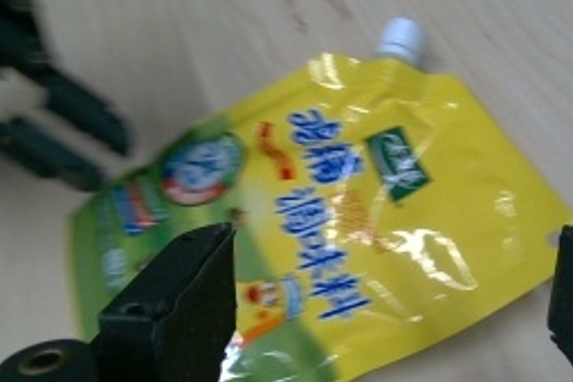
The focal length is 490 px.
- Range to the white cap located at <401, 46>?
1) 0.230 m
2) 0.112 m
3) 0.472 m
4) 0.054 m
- 1
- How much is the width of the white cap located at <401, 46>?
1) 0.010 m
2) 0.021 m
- 2
